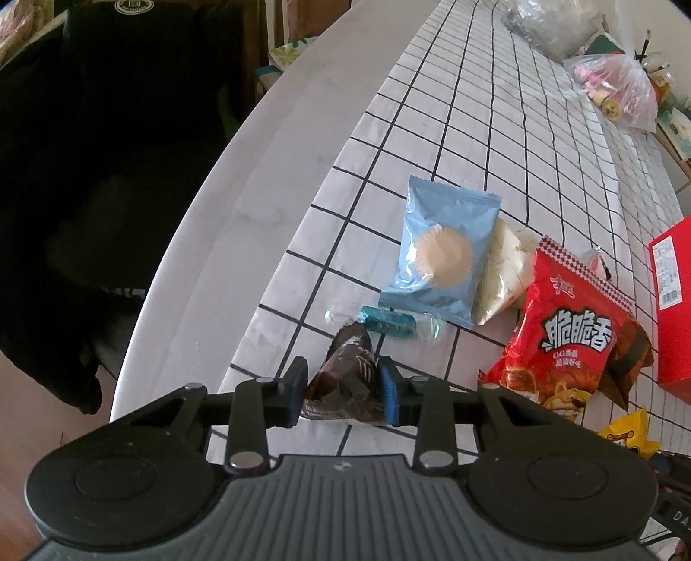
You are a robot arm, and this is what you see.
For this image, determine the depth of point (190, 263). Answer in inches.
~7.3 inches
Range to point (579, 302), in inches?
~6.4 inches
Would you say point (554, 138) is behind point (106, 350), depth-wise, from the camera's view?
no
